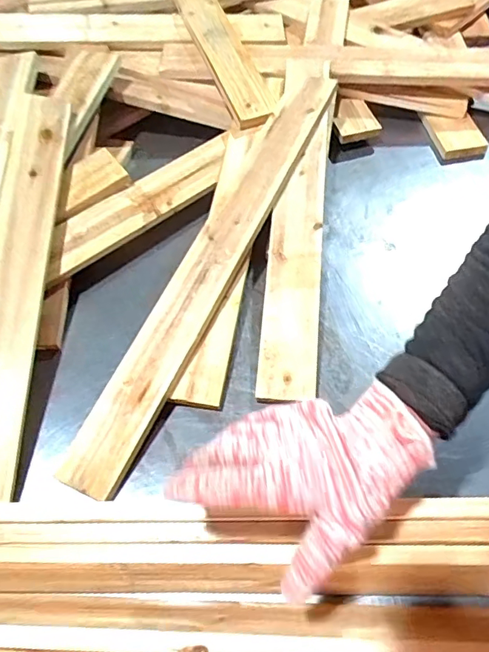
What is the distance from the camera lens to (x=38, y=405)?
50.9 centimetres

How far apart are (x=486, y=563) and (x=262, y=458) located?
18.3cm

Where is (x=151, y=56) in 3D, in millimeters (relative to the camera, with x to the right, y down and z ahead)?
(-144, -417, 742)

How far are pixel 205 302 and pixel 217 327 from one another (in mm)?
30

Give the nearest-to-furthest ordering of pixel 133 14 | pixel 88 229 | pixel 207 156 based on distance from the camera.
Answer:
1. pixel 88 229
2. pixel 207 156
3. pixel 133 14

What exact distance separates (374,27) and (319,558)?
0.814 meters

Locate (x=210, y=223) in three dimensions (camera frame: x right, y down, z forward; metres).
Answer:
(-0.039, -0.119, 0.556)

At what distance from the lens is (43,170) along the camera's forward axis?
0.574 metres

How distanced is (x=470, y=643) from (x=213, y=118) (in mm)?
689

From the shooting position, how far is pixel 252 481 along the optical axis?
0.300m

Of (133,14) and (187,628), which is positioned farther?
(133,14)

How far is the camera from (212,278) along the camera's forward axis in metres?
0.521

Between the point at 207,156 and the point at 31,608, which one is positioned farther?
the point at 207,156

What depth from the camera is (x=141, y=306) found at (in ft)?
1.882

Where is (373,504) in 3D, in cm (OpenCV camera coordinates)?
(8.0, 11.1, 29.8)

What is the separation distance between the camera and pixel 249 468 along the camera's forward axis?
306 mm

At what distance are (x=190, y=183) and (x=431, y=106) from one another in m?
0.379

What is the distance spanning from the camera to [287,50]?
0.722 metres

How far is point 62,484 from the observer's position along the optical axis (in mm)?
449

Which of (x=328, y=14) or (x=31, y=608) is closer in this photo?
(x=31, y=608)

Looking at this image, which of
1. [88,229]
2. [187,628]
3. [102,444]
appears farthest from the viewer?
[88,229]

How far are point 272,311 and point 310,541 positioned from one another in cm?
25.8

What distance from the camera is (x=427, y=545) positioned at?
34.9cm
